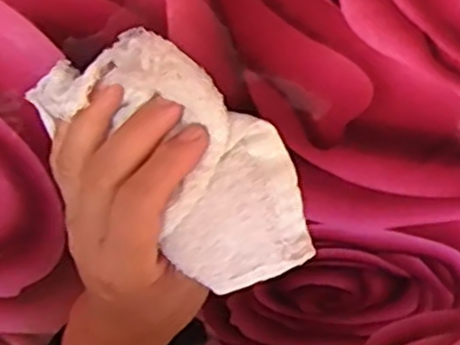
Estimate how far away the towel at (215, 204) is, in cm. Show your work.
Edges: (63, 60), (273, 279)
True size ~ 14.3 cm
Size in the image = sqrt((273 - 63)**2 + (279 - 60)**2) = 303 px
Focal length ~ 710 px
Depth = focal length * true size / size in the image = 710 * 14.3 / 303 = 33.5 cm
